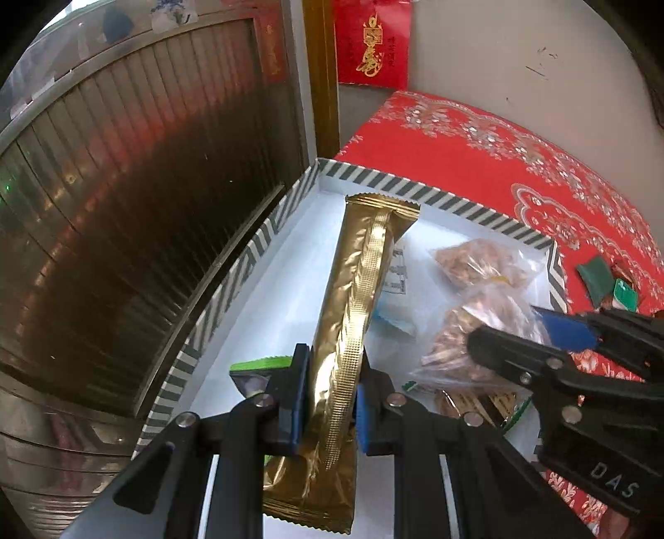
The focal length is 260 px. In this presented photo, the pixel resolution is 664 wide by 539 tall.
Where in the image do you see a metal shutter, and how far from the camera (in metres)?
(124, 199), 0.232 metres

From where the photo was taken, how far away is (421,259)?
186 mm

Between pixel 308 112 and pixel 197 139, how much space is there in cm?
31.7

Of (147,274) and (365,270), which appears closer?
(365,270)

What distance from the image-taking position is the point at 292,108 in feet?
1.58

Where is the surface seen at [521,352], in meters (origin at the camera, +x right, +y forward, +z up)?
(0.077, 0.078, -0.027)

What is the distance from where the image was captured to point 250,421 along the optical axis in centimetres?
6.6

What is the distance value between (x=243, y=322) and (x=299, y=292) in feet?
0.14

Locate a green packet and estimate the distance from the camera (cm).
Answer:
[259, 368], 12.5 cm

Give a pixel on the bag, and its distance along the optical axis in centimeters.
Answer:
(477, 307), 11.3 centimeters

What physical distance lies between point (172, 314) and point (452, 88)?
743mm

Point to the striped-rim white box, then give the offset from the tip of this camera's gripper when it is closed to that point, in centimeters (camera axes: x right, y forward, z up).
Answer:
(436,199), offset (8.7, 5.3, 10.4)

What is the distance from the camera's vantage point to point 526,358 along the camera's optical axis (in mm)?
73

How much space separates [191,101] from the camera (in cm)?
25.5

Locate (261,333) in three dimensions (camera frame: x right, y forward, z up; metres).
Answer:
(-0.044, 0.163, -0.032)

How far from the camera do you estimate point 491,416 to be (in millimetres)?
107

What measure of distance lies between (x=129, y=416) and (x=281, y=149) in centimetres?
63.9

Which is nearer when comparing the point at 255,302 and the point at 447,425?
the point at 447,425

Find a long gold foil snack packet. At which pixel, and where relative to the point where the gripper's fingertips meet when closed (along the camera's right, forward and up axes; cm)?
(353, 314), offset (1.1, -2.6, 2.3)

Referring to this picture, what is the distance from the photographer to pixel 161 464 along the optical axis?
0.05 m

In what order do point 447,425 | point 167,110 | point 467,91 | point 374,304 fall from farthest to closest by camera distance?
point 467,91
point 167,110
point 374,304
point 447,425

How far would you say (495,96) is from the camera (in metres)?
0.35
